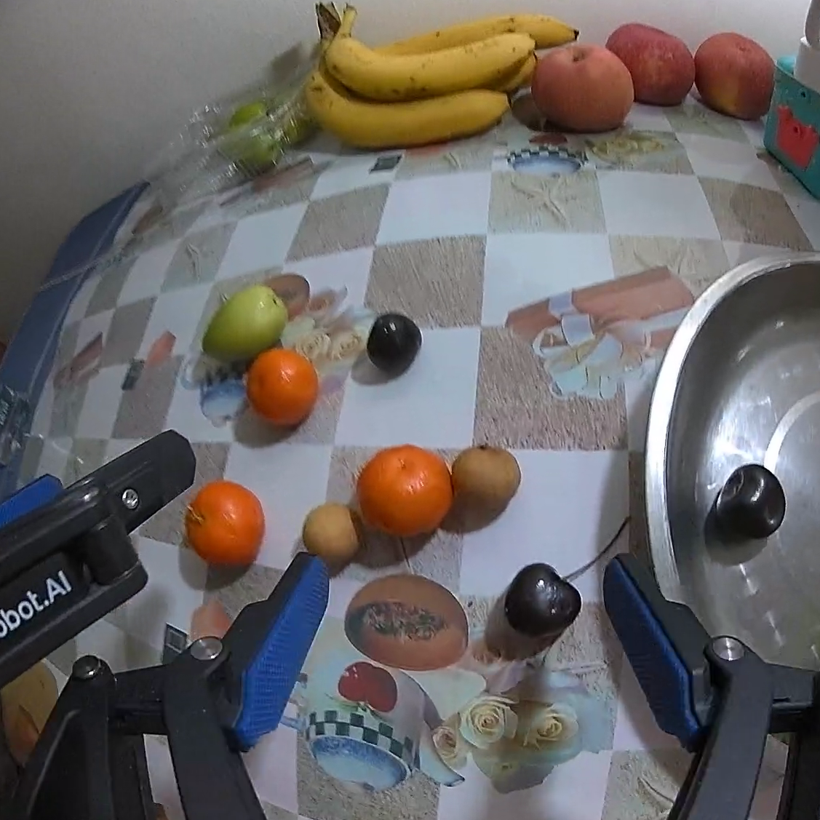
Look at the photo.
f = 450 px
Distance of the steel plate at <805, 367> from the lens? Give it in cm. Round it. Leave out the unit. 17
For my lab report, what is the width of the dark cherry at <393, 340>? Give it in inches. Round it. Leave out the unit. 1
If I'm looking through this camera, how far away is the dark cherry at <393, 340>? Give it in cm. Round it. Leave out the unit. 20
